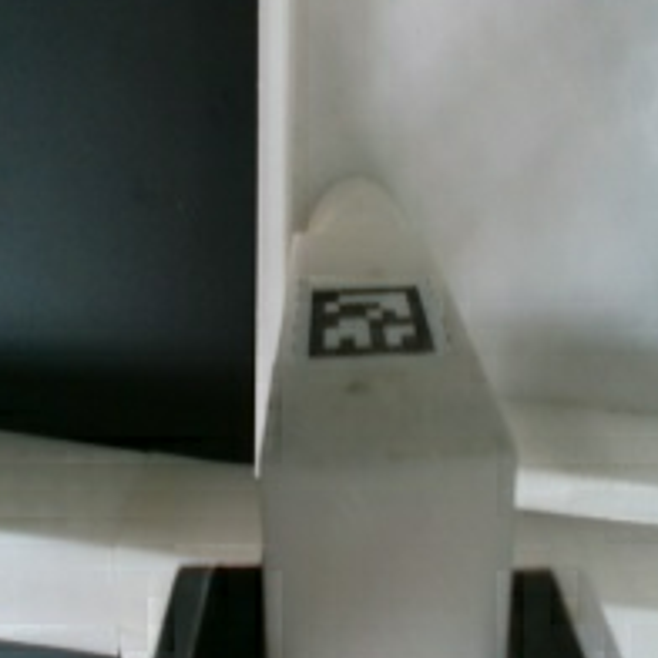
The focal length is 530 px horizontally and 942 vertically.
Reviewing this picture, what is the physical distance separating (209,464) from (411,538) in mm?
117

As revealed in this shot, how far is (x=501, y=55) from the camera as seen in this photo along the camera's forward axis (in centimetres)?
14.3

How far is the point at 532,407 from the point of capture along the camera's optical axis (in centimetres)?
16.1

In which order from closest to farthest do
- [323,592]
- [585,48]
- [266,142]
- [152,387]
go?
[323,592] → [266,142] → [585,48] → [152,387]

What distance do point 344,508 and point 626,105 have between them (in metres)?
0.12

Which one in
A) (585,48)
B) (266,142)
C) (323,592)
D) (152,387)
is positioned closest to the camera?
(323,592)

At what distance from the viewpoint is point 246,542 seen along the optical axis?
5.91 inches

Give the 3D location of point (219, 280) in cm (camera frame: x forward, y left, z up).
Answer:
(15.9, 3.3, 0.8)

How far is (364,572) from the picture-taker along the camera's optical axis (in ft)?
0.21

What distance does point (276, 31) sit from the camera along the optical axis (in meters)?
0.12

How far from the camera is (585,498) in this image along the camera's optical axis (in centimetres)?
14.0

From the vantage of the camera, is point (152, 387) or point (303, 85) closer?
point (303, 85)

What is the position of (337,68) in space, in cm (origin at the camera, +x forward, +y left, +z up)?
(14.4, -0.2, 4.0)

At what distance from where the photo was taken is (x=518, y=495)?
0.456 ft

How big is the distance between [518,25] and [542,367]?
5.8 centimetres

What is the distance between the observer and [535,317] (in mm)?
158

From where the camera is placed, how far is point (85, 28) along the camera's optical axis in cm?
14.5

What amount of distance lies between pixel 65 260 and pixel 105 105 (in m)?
0.03

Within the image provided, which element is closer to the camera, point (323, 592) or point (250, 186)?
point (323, 592)

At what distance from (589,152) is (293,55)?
8.4 cm

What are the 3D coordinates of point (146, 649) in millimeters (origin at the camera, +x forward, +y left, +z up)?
(148, 50, -50)

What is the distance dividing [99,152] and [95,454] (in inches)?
2.08

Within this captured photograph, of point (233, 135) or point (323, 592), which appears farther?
point (233, 135)
